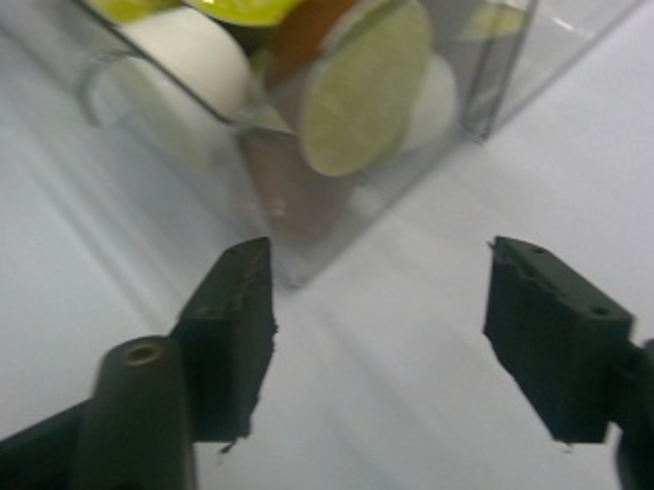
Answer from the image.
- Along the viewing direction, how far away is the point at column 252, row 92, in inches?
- About 5.7 inches.
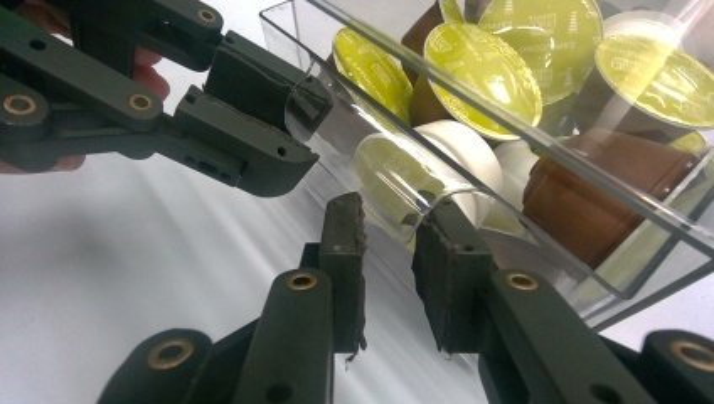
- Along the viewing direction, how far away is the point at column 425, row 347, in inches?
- About 6.6 inches.
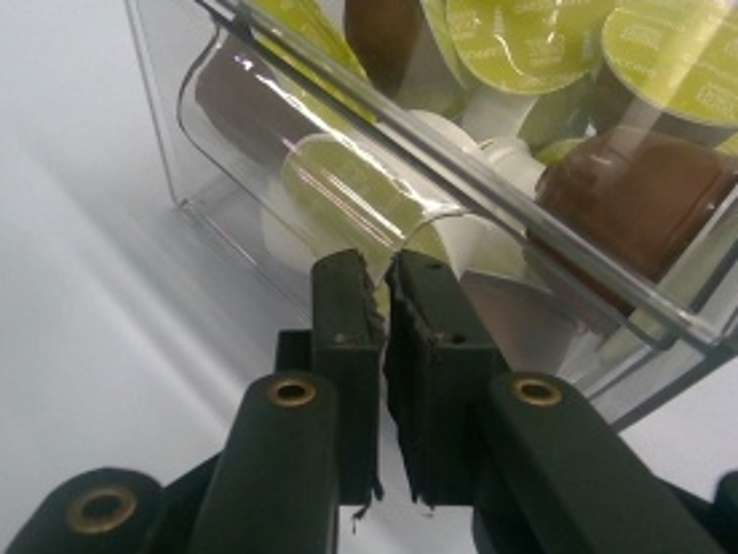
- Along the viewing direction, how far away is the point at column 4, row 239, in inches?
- About 8.0 inches.
